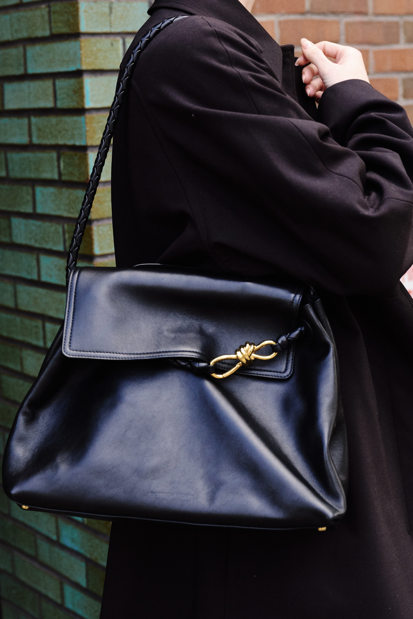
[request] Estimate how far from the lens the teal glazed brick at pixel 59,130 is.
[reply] about 2.02 m
